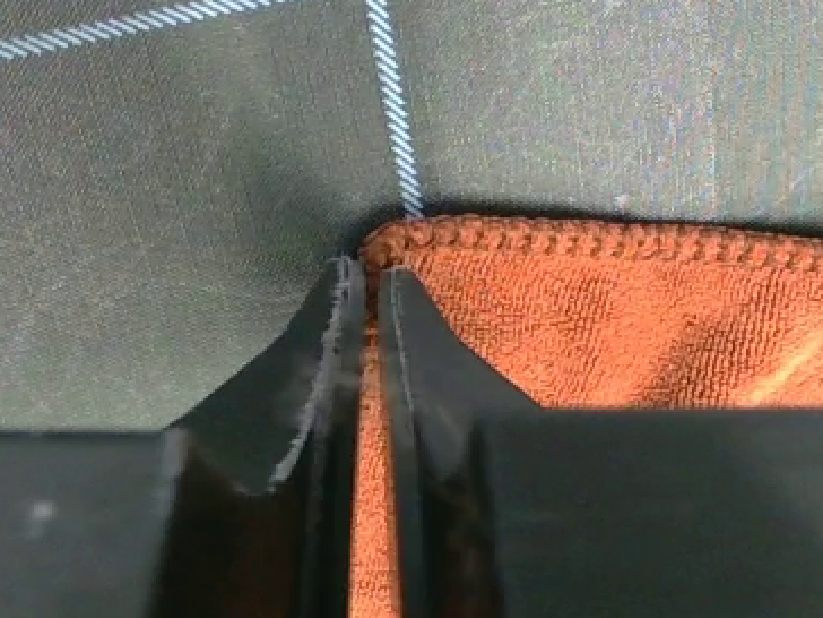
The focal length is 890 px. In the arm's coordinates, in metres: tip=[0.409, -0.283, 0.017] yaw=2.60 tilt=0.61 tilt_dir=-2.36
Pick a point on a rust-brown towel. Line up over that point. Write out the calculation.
Rust-brown towel: at (591, 311)
Where the gripper would land: (365, 278)
Offset right in the picture ≈ 0.040 m
Offset up in the picture ≈ -0.009 m
Picture right, in the arm's axes = (cos(yaw), sin(yaw)) = (cos(2.60), sin(2.60)) = (-0.857, 0.516)
Picture up, in the arm's axes = (-sin(yaw), cos(yaw)) = (-0.516, -0.857)
Move = offset right * picture right + offset up * picture up = 0.040 * (-0.857, 0.516) + (-0.009) * (-0.516, -0.857) = (-0.030, 0.028) m
Goal = tip + move = (0.409, -0.283) + (-0.030, 0.028) = (0.379, -0.255) m
Distance to move = sqrt((-0.030)^2 + 0.028^2) = 0.041 m
Lined up to begin with (within 0.02 m)? 0.041 >= 0.02, so no
